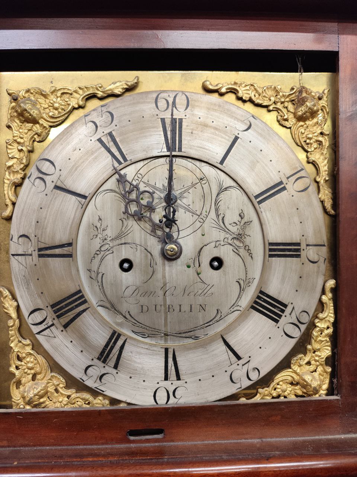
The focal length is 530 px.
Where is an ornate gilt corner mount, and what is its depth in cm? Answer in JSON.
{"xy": [40, 123], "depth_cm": 50.8}
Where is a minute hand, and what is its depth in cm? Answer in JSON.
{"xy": [169, 194], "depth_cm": 49.4}
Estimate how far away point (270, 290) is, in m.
0.508
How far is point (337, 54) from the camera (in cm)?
51.5
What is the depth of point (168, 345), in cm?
49.8
